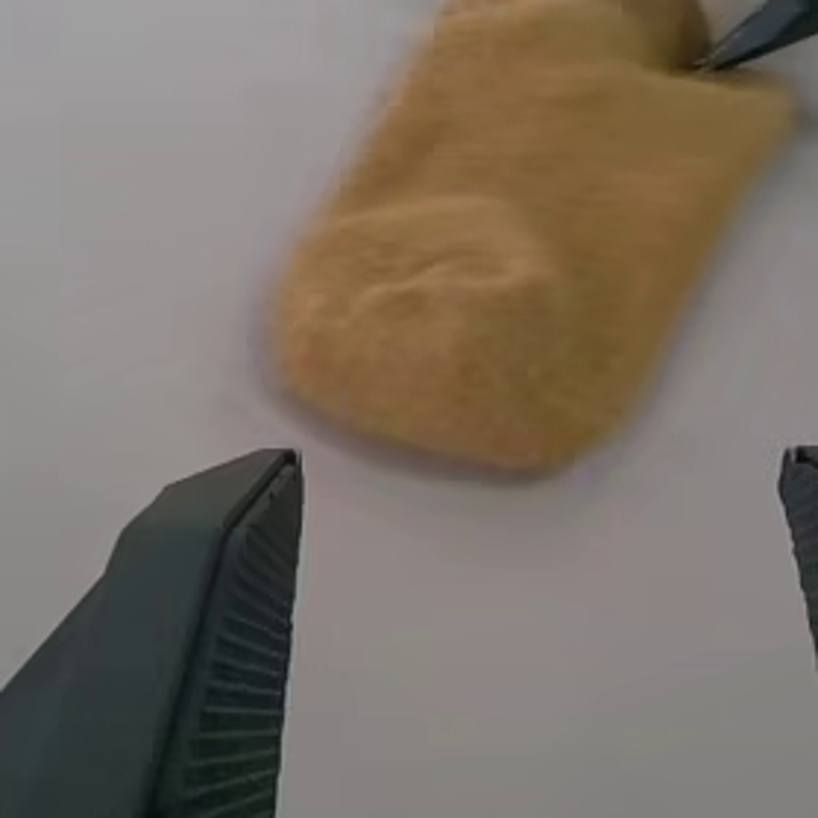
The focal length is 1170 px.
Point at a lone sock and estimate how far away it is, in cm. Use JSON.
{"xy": [523, 227], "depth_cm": 21.9}
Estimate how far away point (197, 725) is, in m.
0.066
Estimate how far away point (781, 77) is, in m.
0.287
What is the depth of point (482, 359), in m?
0.191
